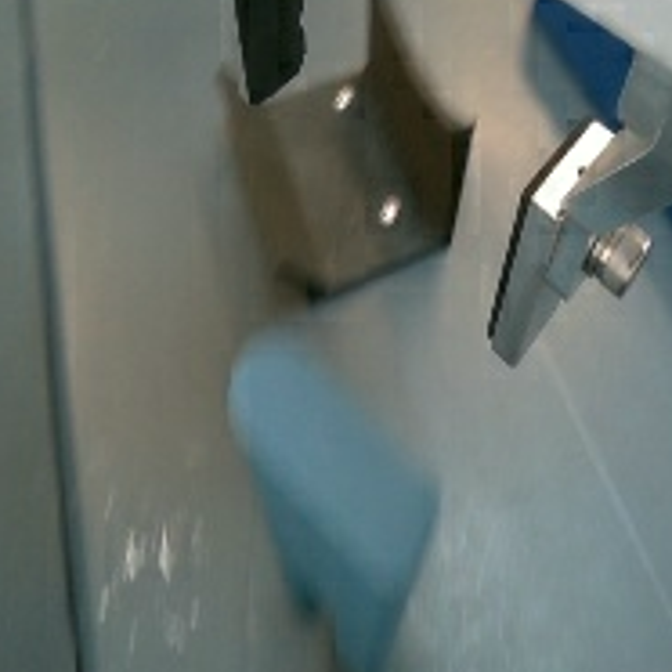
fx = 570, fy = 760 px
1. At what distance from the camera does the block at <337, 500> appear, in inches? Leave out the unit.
4.8
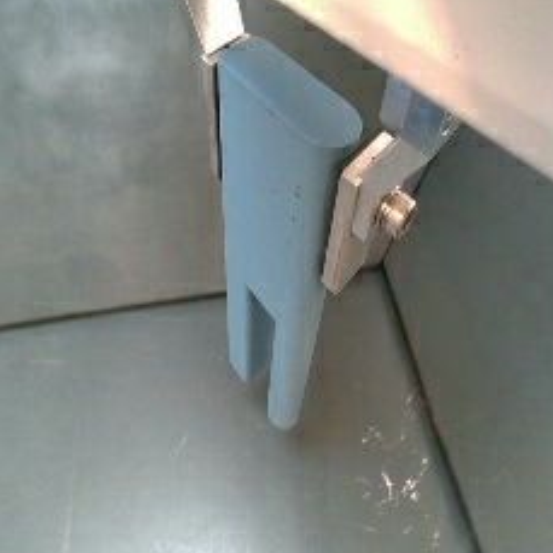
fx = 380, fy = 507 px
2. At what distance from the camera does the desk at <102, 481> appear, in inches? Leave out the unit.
9.7
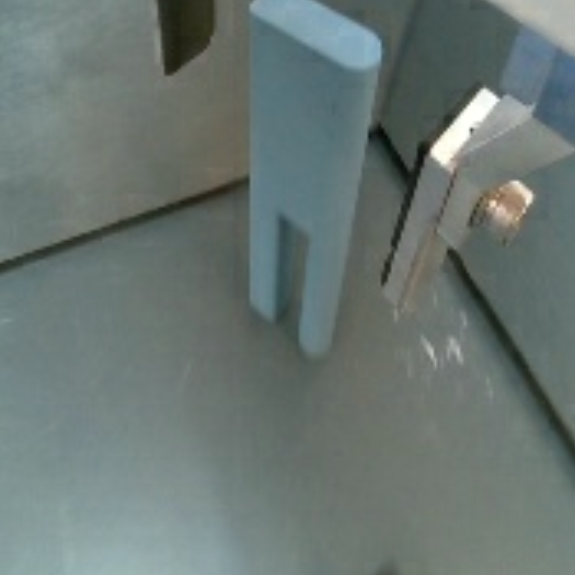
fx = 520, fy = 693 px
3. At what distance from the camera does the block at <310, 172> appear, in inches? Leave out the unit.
8.6
